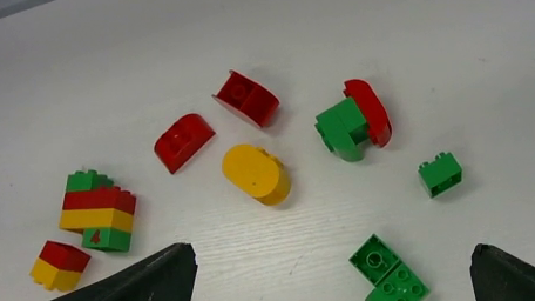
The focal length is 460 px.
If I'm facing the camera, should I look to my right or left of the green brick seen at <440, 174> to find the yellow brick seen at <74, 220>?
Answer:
Right.
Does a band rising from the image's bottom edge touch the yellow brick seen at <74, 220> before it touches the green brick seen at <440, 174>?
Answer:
Yes.
